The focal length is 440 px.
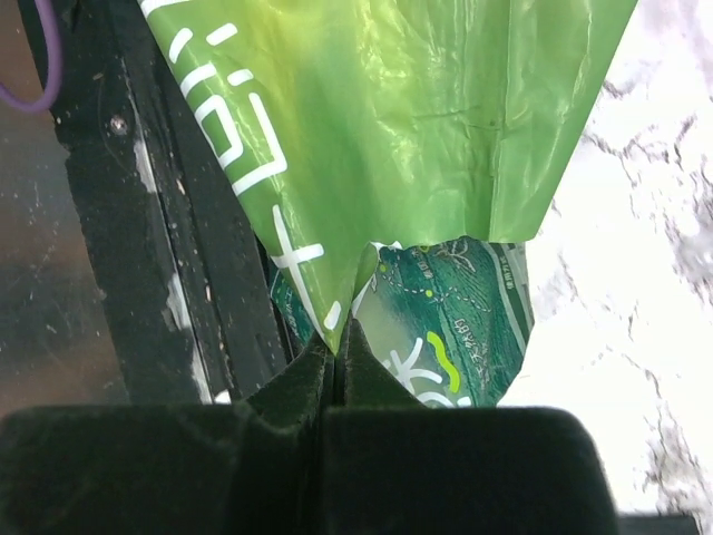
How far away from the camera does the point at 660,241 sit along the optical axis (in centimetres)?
27.1

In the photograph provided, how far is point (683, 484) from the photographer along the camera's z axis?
0.931ft

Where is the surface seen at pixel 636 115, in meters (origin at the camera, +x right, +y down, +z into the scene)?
(0.170, -0.095, 0.265)

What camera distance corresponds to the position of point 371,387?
0.288 feet

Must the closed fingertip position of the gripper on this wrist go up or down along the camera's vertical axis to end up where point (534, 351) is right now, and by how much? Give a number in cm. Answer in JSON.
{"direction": "down", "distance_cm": 3.4}

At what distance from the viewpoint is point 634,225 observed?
0.27m

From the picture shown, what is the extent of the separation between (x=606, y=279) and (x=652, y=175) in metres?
0.07

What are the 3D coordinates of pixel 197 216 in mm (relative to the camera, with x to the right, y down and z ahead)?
(-112, -37, 302)

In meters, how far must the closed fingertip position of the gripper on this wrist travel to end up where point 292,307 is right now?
0.03

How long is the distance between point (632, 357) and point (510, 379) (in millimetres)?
152

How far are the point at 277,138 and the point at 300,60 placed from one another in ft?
0.08

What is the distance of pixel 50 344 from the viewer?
32.0 cm

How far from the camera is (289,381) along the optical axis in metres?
0.09

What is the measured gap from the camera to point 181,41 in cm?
10.1

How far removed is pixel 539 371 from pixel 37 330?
35.9 centimetres

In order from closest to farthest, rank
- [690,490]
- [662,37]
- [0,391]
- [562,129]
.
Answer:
[562,129]
[662,37]
[690,490]
[0,391]

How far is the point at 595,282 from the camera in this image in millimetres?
277

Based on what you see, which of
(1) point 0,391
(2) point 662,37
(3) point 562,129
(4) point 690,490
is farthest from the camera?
(1) point 0,391

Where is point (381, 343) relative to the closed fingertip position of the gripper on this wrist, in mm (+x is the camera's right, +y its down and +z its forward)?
(14, 6, 2)

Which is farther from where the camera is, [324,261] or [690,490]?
[690,490]

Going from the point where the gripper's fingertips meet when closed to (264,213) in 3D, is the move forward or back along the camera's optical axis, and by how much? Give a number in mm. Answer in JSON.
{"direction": "back", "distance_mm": 42}

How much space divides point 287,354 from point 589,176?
230mm

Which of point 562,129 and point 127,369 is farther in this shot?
point 127,369

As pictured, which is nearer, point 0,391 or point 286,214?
point 286,214

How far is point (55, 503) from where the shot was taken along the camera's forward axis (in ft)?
0.10

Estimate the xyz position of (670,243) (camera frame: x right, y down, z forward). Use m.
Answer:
(0.194, -0.016, 0.270)

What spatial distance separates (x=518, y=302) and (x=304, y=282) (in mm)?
110
